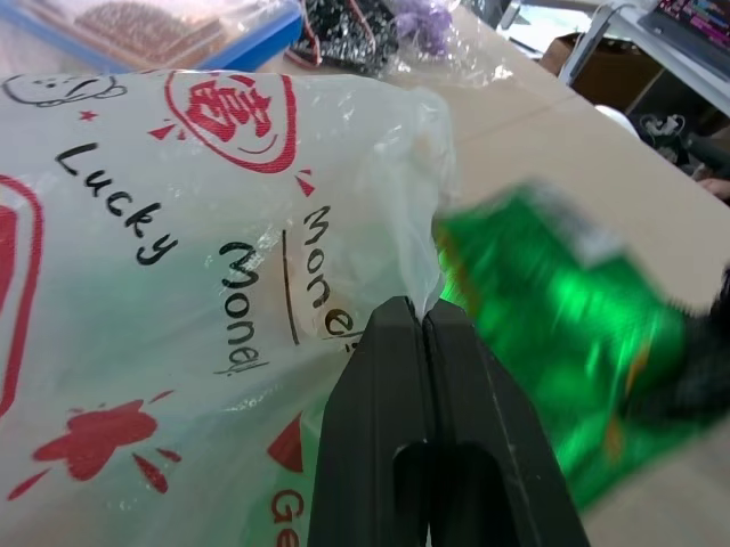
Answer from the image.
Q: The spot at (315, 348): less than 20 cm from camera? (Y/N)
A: Y
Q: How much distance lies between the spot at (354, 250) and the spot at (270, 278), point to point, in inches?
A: 0.9 in
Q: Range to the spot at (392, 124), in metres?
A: 0.131 m
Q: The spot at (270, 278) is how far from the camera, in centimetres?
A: 11.8 cm
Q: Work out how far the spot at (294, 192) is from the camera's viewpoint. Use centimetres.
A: 12.5 cm
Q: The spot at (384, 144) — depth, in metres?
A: 0.128 m
